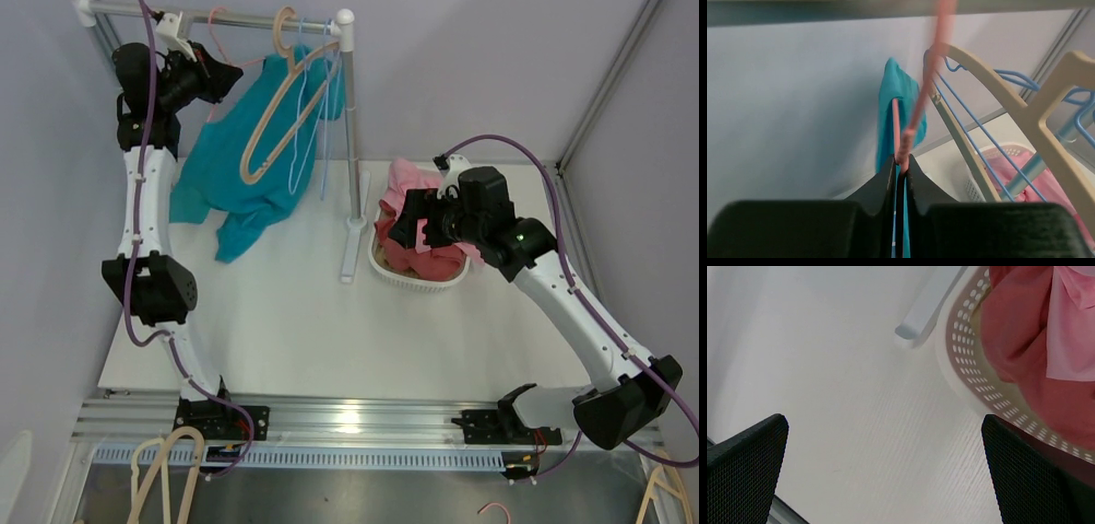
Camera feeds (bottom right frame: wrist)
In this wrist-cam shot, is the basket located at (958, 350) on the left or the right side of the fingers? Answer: right
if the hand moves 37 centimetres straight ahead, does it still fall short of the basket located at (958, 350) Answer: no
